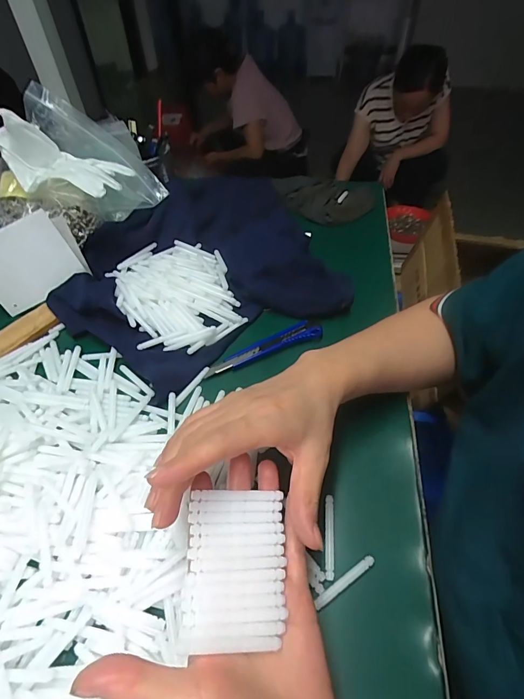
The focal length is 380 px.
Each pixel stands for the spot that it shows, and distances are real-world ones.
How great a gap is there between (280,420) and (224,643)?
0.383ft

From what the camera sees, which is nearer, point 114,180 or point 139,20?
point 114,180

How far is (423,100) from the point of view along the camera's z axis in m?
1.44

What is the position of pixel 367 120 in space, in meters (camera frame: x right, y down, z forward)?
(0.402, -0.869, 1.440)

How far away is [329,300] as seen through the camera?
0.43 m

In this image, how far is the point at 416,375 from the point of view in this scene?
1.087ft

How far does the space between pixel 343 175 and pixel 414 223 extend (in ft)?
1.53

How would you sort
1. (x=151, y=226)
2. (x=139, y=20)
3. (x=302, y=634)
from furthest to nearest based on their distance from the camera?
(x=139, y=20), (x=151, y=226), (x=302, y=634)

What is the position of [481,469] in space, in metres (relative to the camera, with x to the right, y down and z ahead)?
(0.141, 0.077, 0.244)

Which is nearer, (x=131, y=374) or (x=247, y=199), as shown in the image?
(x=131, y=374)

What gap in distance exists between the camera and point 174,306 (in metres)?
0.43

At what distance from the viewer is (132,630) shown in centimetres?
24.6

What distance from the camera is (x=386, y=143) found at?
1.54 meters

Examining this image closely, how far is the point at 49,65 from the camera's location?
42.6cm

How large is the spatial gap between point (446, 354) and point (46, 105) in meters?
0.51

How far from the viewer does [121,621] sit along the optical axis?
24.9 centimetres

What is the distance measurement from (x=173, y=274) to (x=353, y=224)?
27.3 cm

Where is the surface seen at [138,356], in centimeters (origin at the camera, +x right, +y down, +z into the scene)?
(-13.0, 0.7, 39.8)

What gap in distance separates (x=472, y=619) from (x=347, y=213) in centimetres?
48.7

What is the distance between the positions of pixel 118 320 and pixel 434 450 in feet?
1.68

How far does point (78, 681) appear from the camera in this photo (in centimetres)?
16.7

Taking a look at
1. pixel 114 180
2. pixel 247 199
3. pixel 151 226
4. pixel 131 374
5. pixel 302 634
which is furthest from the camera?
pixel 247 199

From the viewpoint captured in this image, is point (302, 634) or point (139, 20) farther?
point (139, 20)
